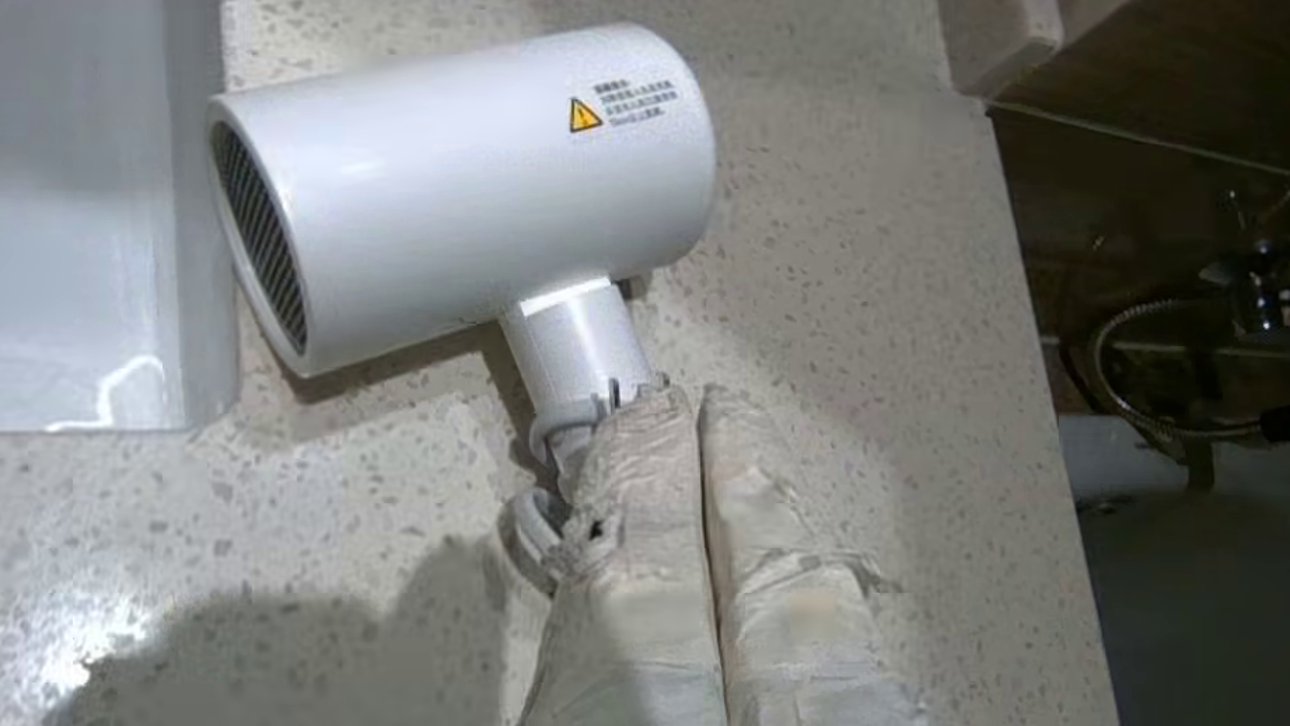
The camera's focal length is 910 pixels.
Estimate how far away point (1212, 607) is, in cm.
91.7
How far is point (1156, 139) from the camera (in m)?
0.461
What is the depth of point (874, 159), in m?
0.367
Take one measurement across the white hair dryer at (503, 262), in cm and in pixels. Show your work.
Physical span ~ 12.4 cm
Endpoints: (253, 308), (703, 227)
Apparent span = sqrt((703 - 253)**2 + (308 - 227)**2) = 457 px
